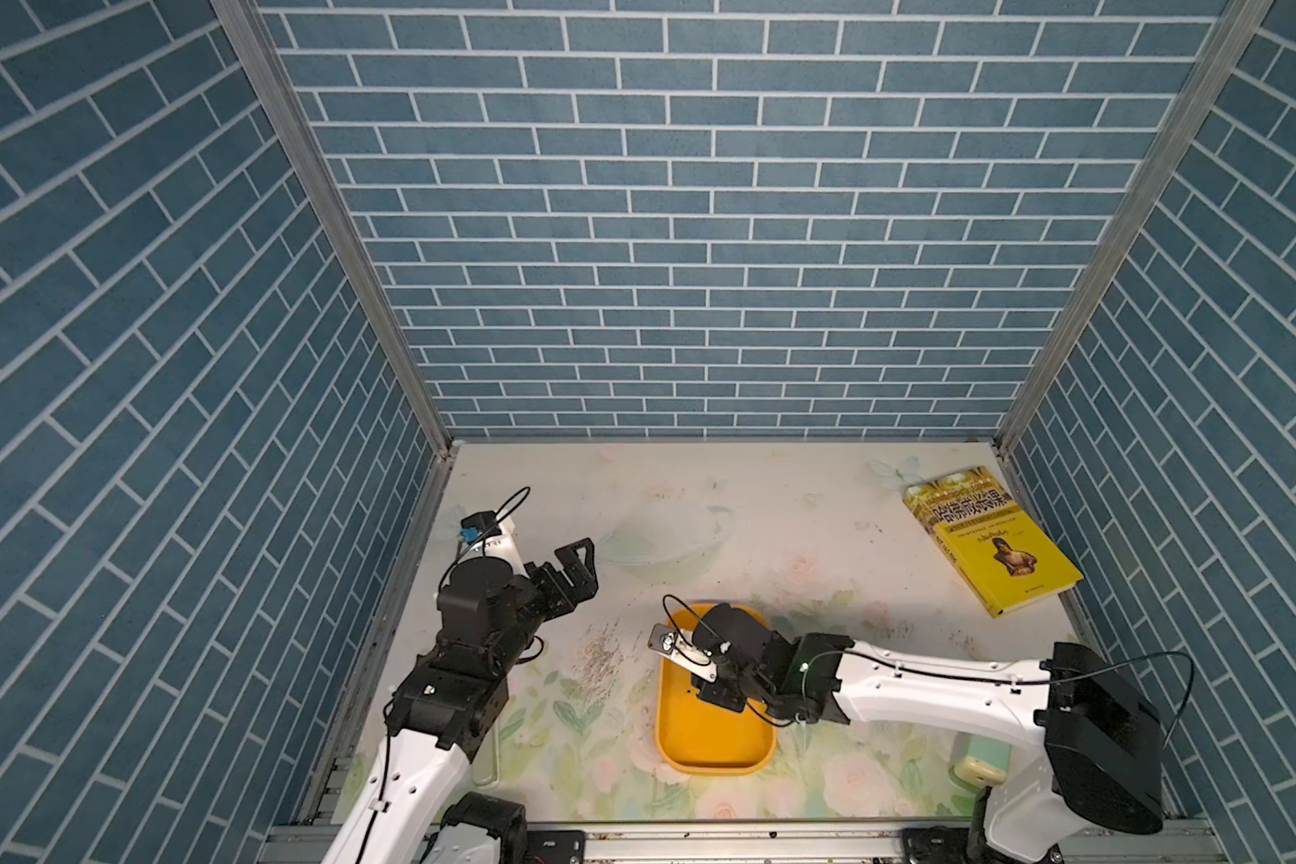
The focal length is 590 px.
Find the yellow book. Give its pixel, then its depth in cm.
(1012, 564), 100.8 cm
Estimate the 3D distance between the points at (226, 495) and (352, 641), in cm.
35.0
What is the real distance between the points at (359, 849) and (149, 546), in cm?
40.8
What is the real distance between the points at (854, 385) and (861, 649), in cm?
71.7
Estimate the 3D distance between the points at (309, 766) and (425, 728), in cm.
52.3
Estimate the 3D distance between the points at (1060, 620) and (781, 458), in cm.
57.0
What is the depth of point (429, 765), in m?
0.483
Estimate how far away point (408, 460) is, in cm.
114.2
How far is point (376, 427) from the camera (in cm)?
103.8
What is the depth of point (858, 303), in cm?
102.8
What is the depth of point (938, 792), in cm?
81.8
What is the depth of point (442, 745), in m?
0.494
